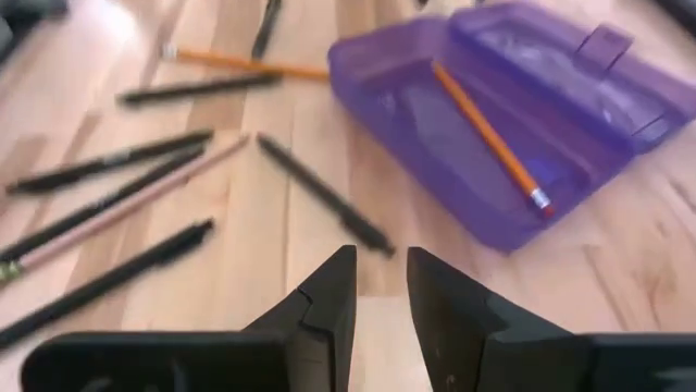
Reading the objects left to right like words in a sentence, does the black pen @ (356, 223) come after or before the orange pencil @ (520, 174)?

before

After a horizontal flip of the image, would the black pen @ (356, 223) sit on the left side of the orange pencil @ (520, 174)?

no

